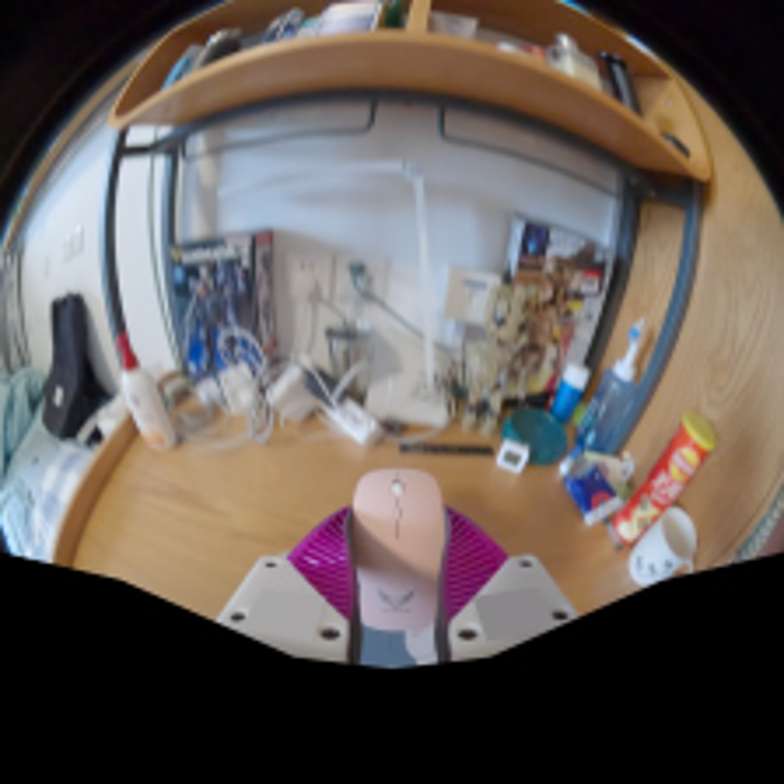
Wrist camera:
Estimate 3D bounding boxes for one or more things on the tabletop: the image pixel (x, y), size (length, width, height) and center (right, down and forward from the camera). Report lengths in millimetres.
small white digital thermometer: [512, 456], [52, 19, 40], [194, 105, 457] mm

